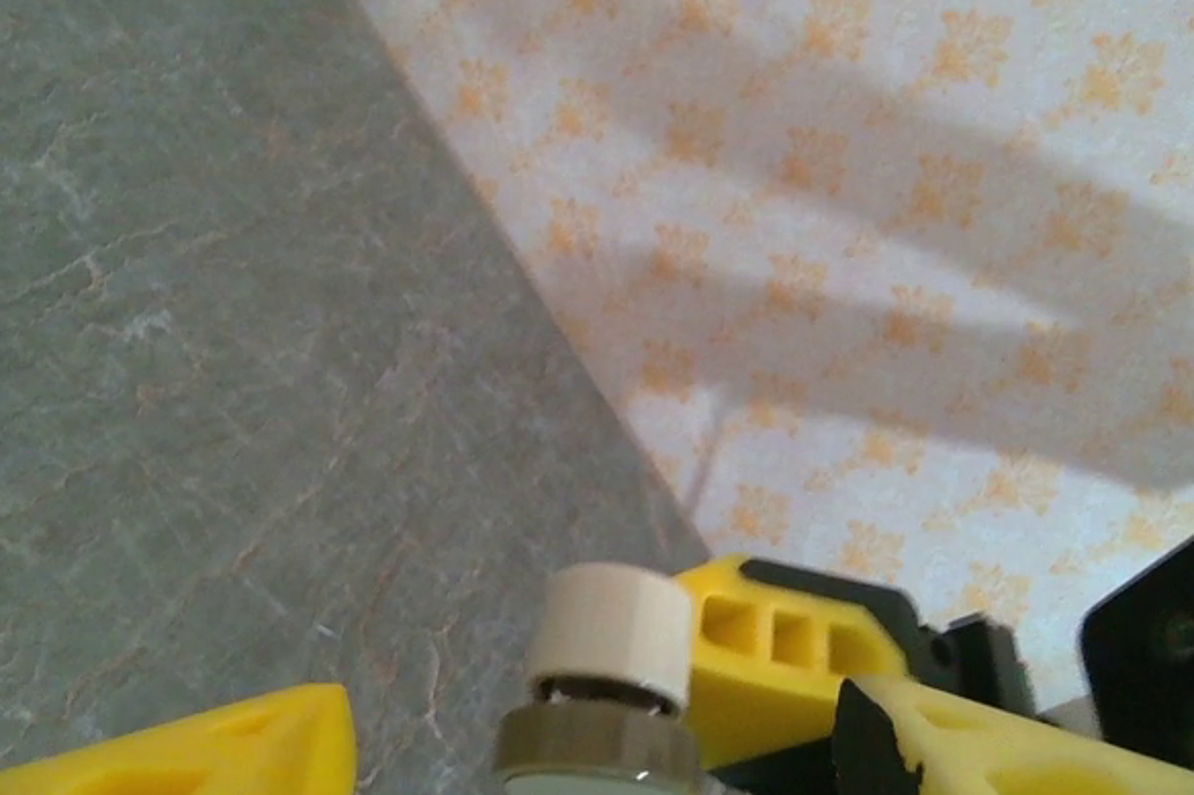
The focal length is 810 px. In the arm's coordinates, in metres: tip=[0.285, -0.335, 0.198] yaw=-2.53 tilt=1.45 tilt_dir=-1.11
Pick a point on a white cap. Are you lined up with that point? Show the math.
White cap: pixel (618, 620)
Spot straight below the gripper: (567, 732)
Error right in the picture ≈ 0.002 m
Error up in the picture ≈ 0.015 m
Picture right, in the arm's axes = (cos(yaw), sin(yaw)) = (cos(-2.53), sin(-2.53)) = (-0.819, -0.574)
Picture up, in the arm's axes = (-sin(yaw), cos(yaw)) = (0.574, -0.819)
Move = error right × picture right + error up × picture up = 0.002 × (-0.819, -0.574) + 0.015 × (0.574, -0.819) = (0.007, -0.013) m
Target = tip + move = (0.285, -0.335) + (0.007, -0.013) = (0.292, -0.348) m
Distance to move = √(0.007² + (-0.013)²) = 0.015 m
Lined up (within 0.02 m)? 0.015 < 0.02, so yes
